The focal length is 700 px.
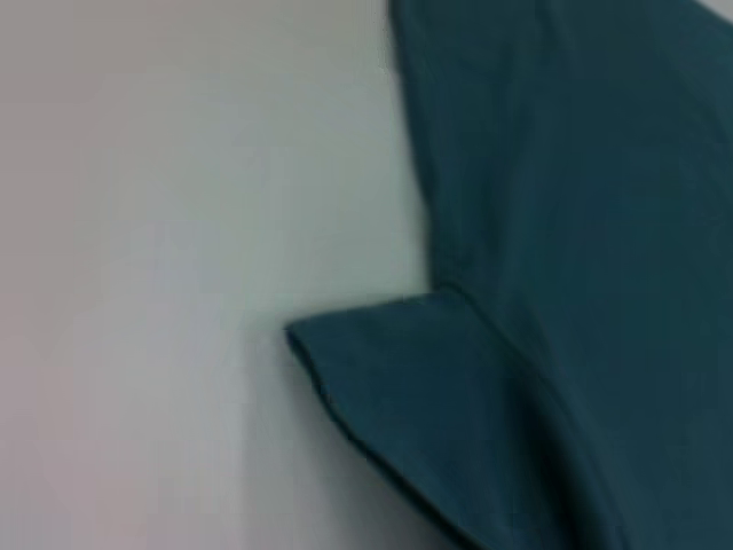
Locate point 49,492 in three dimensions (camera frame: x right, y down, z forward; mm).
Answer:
(-80, 55, 183)

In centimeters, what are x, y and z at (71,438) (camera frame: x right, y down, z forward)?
(-7.8, 4.3, 19.2)

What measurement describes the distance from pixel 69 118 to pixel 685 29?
1.784 ft

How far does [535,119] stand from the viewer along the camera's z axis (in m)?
0.40

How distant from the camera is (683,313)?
14.34 inches

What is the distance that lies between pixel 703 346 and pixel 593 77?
0.674 feet

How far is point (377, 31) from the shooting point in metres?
0.38

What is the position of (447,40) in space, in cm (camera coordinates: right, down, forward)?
(5.1, -13.9, 40.6)

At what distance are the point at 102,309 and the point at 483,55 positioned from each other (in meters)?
0.29

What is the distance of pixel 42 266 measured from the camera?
216mm

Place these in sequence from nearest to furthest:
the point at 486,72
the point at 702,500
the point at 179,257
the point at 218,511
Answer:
the point at 218,511, the point at 179,257, the point at 702,500, the point at 486,72

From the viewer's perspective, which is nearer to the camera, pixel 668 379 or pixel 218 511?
pixel 218 511

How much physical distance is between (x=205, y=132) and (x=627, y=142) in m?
0.28

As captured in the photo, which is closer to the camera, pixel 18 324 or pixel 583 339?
pixel 18 324

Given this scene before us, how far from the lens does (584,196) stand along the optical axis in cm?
38.4

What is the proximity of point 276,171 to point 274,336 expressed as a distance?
0.08 metres

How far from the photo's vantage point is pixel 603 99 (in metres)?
0.46

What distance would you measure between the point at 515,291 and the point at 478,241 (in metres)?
0.03

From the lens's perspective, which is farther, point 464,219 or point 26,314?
point 464,219

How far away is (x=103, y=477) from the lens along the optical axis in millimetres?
191

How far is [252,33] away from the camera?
0.33 meters

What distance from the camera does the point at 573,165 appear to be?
1.299ft

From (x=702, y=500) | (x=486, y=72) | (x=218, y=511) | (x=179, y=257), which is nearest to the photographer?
(x=218, y=511)
